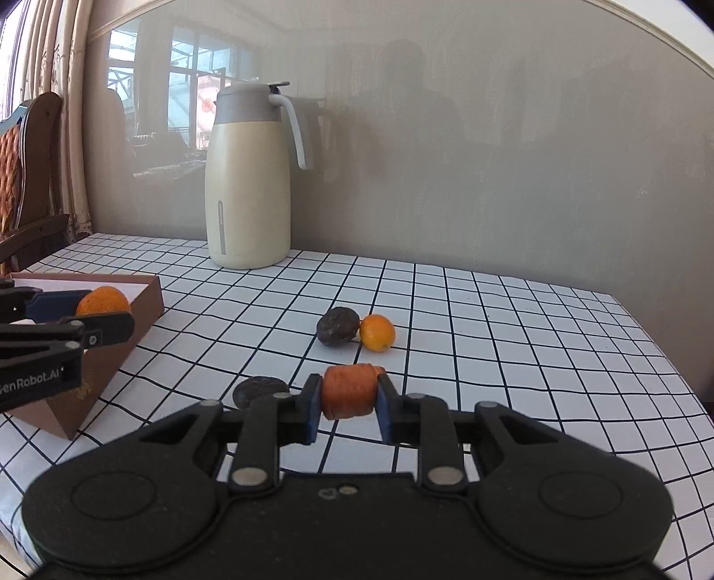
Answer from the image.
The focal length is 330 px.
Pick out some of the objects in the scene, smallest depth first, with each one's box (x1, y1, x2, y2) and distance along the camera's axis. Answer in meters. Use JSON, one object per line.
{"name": "dark brown dried date", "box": [232, 376, 289, 410], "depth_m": 0.232}
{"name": "dark brown dried date", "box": [316, 307, 360, 346], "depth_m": 0.309}
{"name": "cream thermos jug", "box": [205, 82, 312, 269], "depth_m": 0.429}

